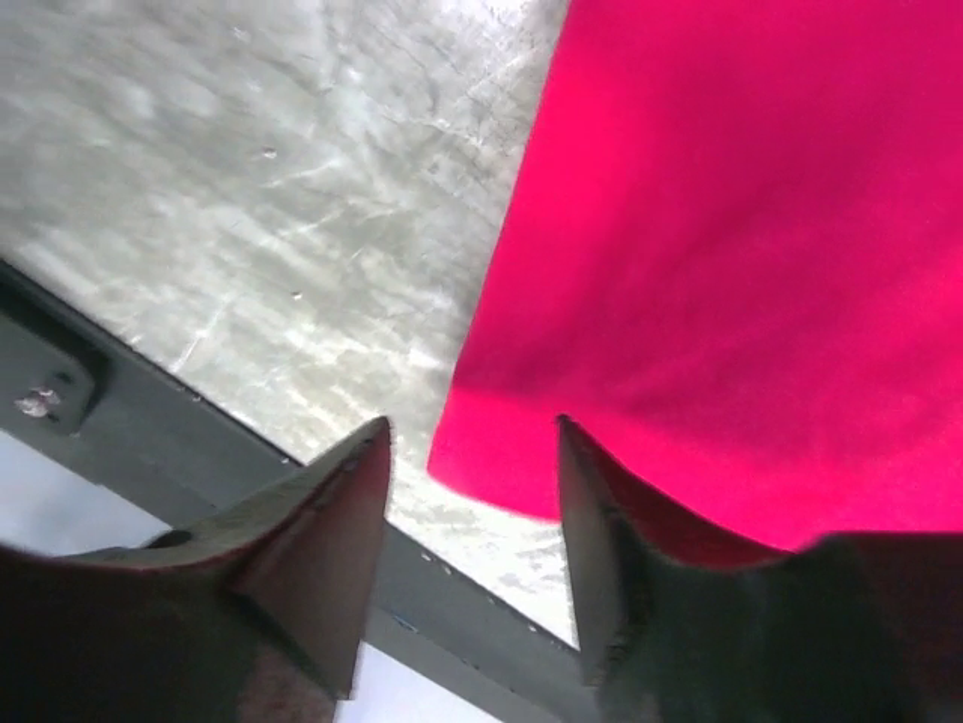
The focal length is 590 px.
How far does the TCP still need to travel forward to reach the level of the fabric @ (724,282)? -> Roughly 1.1cm
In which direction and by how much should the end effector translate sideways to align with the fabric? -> Right 5.4cm
